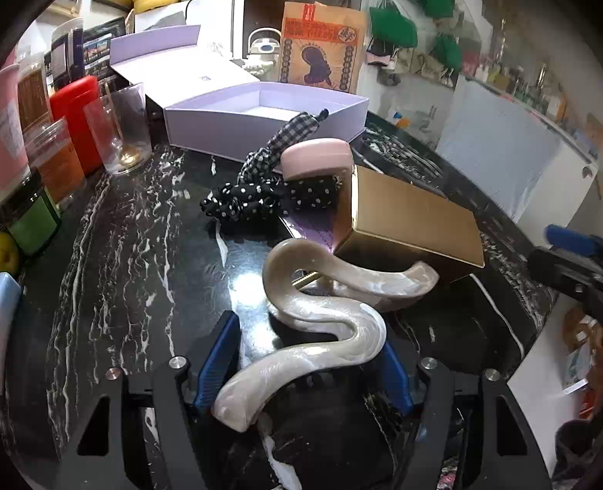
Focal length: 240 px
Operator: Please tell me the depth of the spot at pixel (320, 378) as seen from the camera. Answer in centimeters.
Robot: The depth is 10.6 centimeters.
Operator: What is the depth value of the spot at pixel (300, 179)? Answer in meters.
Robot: Looks like 0.150 meters.
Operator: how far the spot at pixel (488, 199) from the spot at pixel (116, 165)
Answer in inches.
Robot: ~19.7 inches
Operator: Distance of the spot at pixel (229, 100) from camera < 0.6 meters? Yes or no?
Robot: Yes.
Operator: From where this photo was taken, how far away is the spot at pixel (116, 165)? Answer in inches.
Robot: It's 8.5 inches away.
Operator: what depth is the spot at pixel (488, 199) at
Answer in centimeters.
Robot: Approximately 25.7 centimeters.
